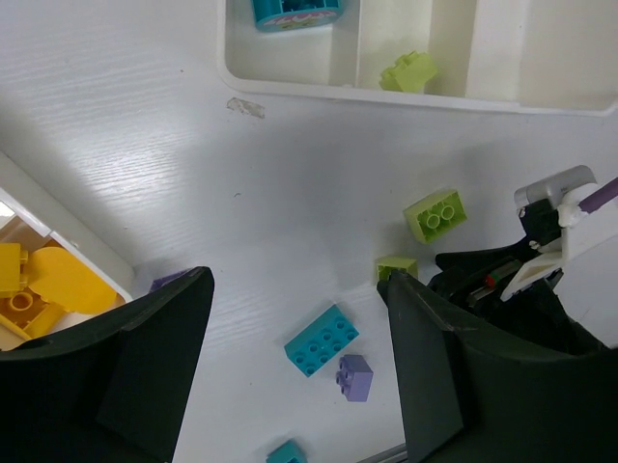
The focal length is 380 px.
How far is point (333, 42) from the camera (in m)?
0.300
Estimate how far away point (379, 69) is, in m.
0.316
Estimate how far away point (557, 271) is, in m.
0.255
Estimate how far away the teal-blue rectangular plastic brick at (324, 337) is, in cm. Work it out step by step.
Real span ≈ 6.4 cm
Endpoints: (294, 364), (347, 318)
Span in the image = √((347 - 294)² + (364 - 318)²) = 70 px
Depth = focal length · real span / span in the image = 380 · 6.4 / 70 = 34.7 cm
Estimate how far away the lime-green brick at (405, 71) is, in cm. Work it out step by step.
Real span ≈ 4.3 cm
Endpoints: (382, 71), (436, 71)
Span in the image = 436 - 382 = 54 px
Depth = focal length · real span / span in the image = 380 · 4.3 / 54 = 30.3 cm
